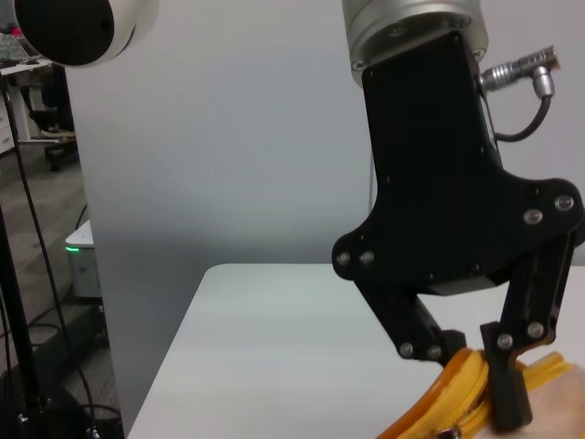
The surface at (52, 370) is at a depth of 155 cm.
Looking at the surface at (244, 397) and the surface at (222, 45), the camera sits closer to the surface at (244, 397).
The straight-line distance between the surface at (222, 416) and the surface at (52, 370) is 127 cm.
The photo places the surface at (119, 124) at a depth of 73 cm.
